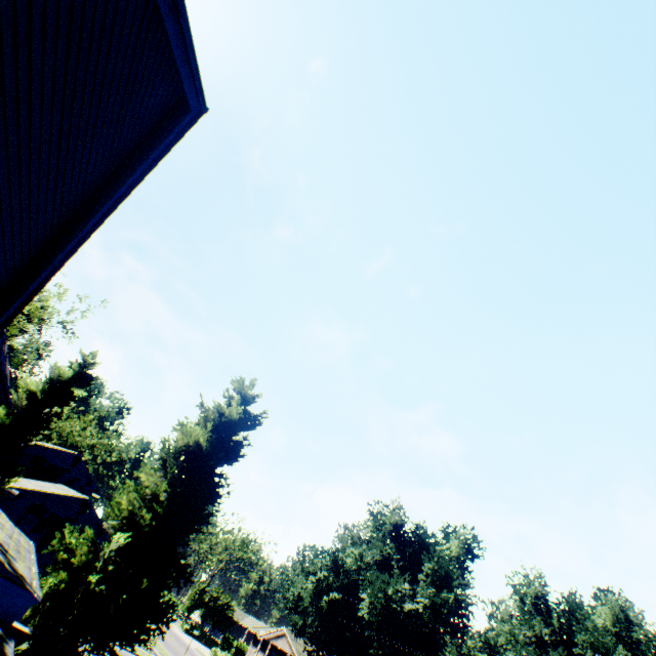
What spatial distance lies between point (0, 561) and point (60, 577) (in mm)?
11372

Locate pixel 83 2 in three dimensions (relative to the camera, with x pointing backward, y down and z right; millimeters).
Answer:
(-3836, -3806, -2859)

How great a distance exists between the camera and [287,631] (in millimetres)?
48625

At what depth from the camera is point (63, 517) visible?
31031mm

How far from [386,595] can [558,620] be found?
3112cm

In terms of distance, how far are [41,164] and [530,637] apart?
69.4 m

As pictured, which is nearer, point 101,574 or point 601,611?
point 101,574

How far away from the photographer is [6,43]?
3.56m

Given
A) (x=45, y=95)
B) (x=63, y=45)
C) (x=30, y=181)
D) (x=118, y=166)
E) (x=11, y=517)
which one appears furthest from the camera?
(x=11, y=517)

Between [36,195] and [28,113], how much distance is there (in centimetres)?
185

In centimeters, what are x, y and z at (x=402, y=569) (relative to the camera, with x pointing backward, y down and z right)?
(-3812, 2806, 864)

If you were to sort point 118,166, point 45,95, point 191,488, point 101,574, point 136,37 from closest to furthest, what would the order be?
point 45,95
point 136,37
point 118,166
point 101,574
point 191,488

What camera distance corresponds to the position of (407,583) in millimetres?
34500

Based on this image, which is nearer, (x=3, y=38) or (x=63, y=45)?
(x=3, y=38)

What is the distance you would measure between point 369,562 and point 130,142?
4776cm

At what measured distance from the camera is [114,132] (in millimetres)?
6062

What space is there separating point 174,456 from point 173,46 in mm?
20084

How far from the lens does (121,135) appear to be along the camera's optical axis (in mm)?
6293

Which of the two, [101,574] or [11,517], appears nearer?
[101,574]

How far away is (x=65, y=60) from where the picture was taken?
166 inches

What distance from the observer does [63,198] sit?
643cm

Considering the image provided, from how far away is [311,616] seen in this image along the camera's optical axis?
118ft

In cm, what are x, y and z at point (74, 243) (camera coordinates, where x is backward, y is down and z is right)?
(-724, -187, -560)
